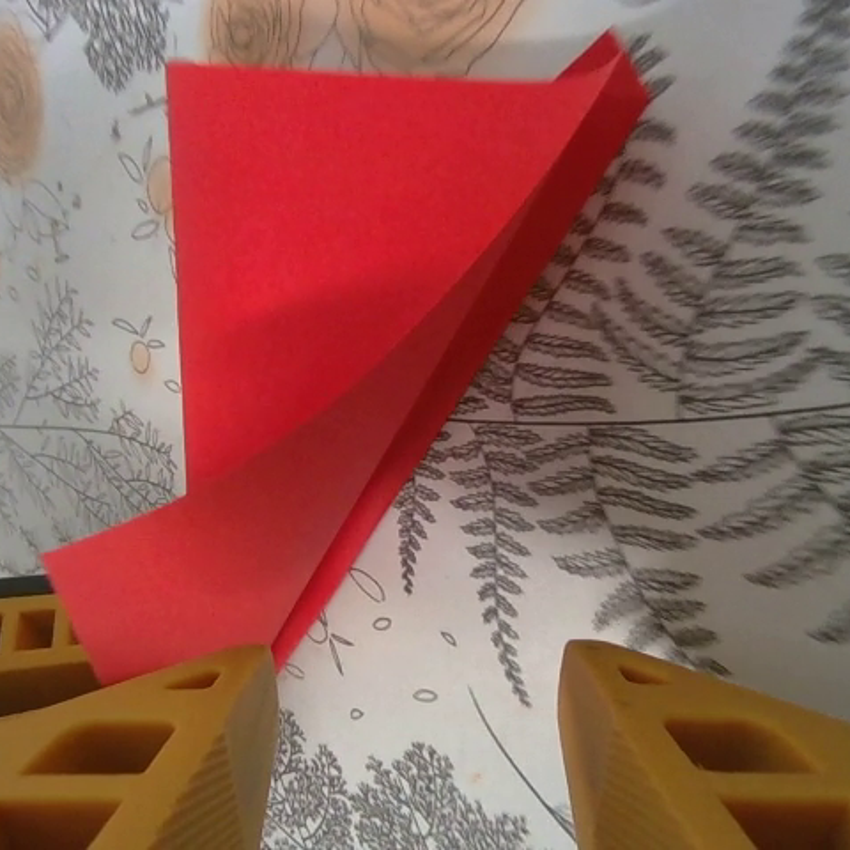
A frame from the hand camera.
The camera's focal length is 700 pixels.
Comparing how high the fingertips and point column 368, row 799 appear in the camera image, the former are higher.
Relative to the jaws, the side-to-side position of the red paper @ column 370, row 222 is 0.7 centimetres to the left.
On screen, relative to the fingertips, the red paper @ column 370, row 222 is higher.
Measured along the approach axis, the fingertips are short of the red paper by 4.3 centimetres.
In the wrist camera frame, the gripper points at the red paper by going up.
